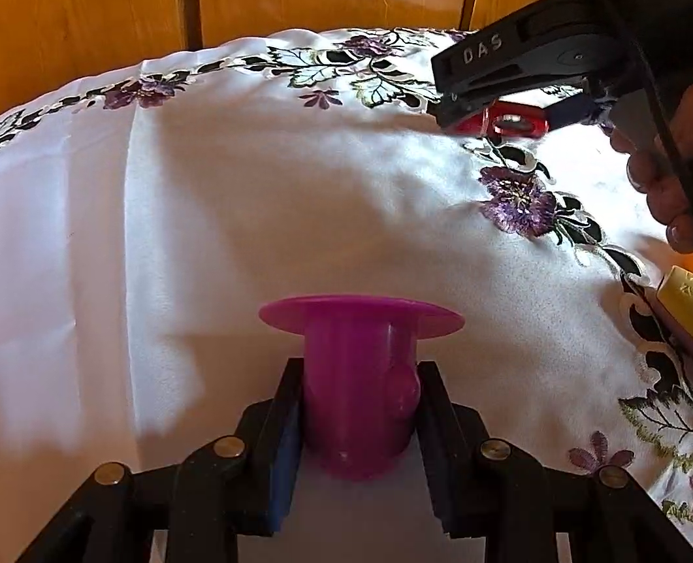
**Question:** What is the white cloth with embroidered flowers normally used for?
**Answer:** Covering and decorating a table.

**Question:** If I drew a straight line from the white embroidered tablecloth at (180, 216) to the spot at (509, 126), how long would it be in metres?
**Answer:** Around 0.197 metres

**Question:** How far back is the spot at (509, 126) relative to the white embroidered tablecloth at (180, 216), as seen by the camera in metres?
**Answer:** Around 0.057 metres

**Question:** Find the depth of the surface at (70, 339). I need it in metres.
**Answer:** Around 0.121 metres

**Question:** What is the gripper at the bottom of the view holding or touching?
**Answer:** It has a magenta plastic object with a wide, flat rim between its jaws.

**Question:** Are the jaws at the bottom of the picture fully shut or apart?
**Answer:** They are apart, partly closed around something.

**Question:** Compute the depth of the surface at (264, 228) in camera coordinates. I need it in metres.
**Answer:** Around 0.168 metres

